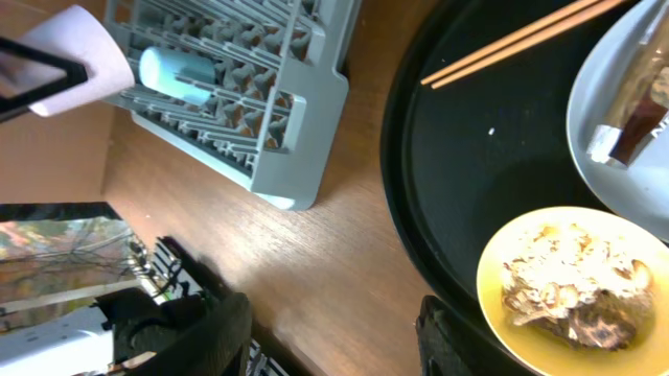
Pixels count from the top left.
Query: Relative to the hand, does the bowl at pixel (545, 351) fall on the left or right?
Result: right
Query: How far is the bowl at pixel (545, 351) in front of your fingers, counting only the gripper's forward direction? (in cm) Just the number.
Result: 10.3
